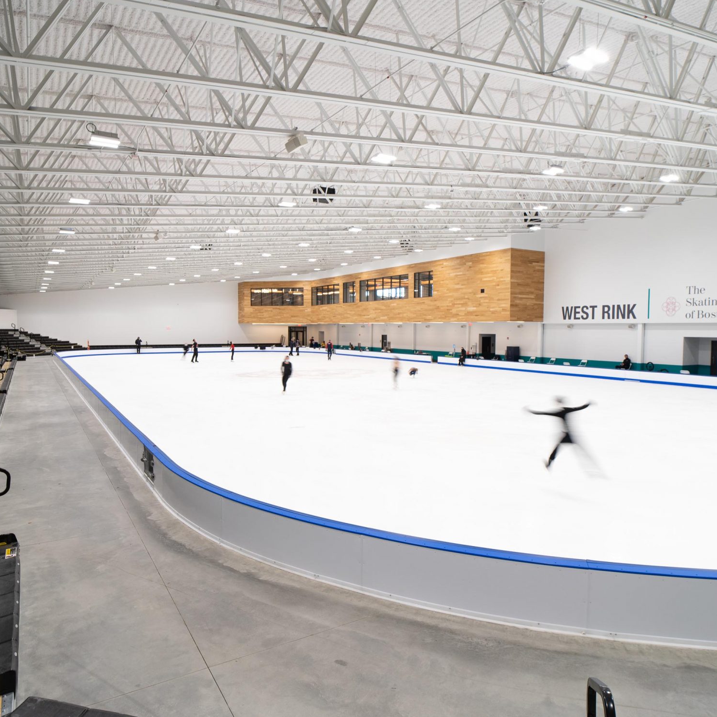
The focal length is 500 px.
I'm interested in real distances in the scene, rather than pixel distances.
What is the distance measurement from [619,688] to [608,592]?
650 mm

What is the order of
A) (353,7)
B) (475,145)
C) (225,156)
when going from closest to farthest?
(353,7) → (225,156) → (475,145)

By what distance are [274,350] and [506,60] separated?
1445 inches

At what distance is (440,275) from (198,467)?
84.3 feet

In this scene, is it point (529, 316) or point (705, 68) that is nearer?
point (705, 68)

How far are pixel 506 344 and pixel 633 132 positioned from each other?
19.0 m

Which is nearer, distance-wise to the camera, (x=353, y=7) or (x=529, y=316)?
(x=353, y=7)

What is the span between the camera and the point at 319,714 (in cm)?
266

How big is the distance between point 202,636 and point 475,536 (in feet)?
9.32

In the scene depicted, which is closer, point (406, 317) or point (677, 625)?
point (677, 625)

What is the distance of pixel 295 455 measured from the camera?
8.42 meters

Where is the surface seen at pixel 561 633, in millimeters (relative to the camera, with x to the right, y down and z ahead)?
(1421, 1927, 3534)

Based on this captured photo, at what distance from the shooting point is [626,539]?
513 centimetres

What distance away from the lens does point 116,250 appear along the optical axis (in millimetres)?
24812

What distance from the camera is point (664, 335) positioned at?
21.5 meters

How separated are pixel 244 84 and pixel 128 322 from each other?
43848 millimetres

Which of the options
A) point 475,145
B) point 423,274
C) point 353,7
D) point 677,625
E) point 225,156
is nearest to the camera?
point 677,625

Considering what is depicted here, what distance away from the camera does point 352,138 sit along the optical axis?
35.1ft

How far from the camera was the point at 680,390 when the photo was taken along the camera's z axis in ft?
59.6

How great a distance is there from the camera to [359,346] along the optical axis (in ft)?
138

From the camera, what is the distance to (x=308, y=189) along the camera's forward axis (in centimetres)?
1889

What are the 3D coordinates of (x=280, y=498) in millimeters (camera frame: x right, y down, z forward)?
(-963, 1741, 6272)

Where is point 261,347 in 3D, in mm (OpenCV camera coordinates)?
(-9261, -1066, 48295)
